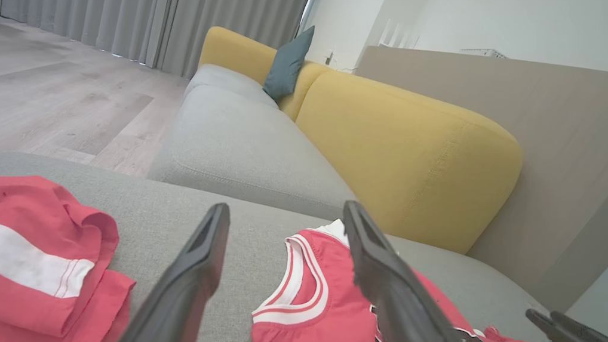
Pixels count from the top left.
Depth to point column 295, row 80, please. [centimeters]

about 188.5 centimeters

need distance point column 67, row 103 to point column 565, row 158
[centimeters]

about 208.8 centimeters

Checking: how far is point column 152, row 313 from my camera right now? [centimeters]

about 5.9 centimeters

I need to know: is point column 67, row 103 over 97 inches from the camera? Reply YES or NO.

NO

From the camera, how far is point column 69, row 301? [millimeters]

about 189 millimeters

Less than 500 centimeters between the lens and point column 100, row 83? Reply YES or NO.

YES

